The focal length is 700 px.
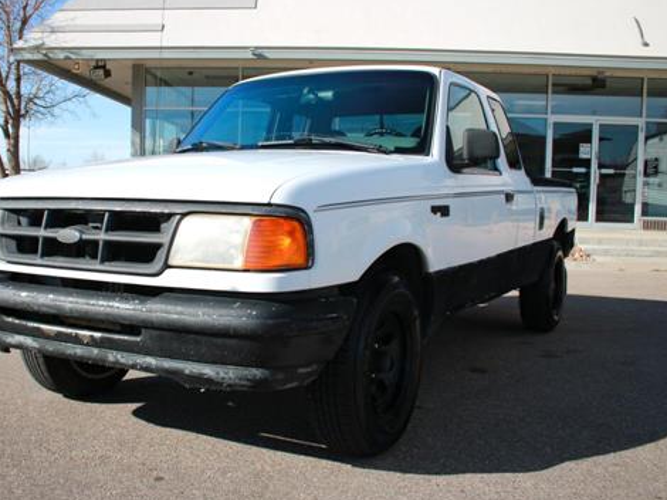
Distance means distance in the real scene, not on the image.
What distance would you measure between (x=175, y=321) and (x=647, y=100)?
16.0 m

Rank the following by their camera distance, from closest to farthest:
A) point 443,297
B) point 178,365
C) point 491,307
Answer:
point 178,365 → point 443,297 → point 491,307

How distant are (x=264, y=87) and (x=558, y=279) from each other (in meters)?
3.47

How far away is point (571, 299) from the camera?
8.48 m

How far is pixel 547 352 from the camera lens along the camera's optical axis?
5.57 metres

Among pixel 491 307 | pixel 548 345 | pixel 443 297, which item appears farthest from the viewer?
pixel 491 307

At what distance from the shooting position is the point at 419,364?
11.4 ft

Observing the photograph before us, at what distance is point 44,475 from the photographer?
2954mm

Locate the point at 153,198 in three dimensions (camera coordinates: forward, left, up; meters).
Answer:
(2.74, 0.71, 0.21)

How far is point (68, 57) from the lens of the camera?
14058mm

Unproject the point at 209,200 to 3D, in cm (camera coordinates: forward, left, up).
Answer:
(265, 47, 19)

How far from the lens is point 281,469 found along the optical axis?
122 inches

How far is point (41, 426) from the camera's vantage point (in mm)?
3542

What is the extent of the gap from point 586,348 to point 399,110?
2884 mm

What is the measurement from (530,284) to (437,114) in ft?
8.40

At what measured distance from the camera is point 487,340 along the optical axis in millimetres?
6027

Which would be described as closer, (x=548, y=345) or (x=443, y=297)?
(x=443, y=297)

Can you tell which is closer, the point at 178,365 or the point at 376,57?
the point at 178,365

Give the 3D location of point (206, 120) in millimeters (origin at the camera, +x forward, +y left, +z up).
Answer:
(4484, 822, 840)

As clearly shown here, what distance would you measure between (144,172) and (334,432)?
1.39 meters

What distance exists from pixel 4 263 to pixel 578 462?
2.79 m

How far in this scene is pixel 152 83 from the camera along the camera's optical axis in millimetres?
16020
